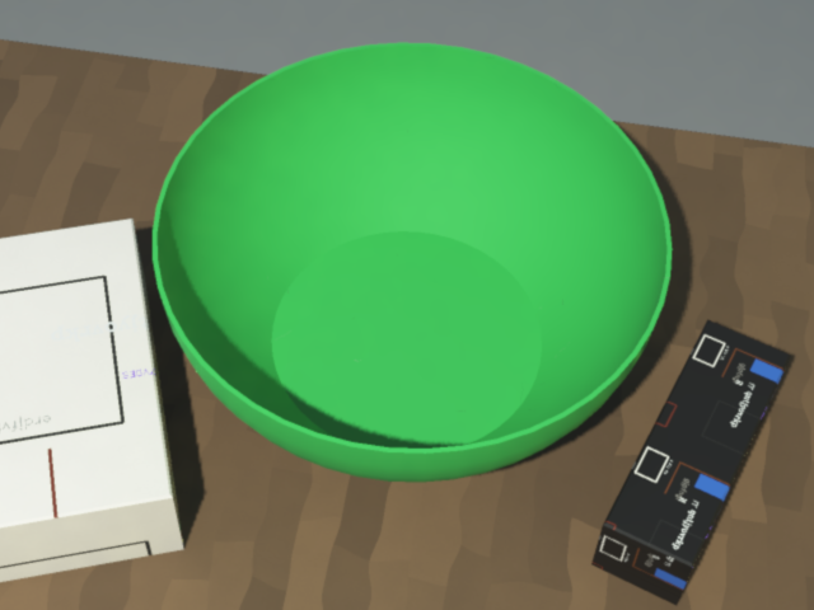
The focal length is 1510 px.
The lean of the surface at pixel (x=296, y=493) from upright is 90°.
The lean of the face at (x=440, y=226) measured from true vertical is 46°.
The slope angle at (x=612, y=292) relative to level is 56°.
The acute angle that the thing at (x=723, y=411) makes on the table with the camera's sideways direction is 62°.
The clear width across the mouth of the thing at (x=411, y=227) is 0.17 m.
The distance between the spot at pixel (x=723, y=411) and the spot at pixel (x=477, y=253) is 0.12 m.
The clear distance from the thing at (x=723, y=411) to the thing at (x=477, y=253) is 0.02 m.
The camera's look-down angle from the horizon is 55°.
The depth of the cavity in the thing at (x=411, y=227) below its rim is 0.07 m.
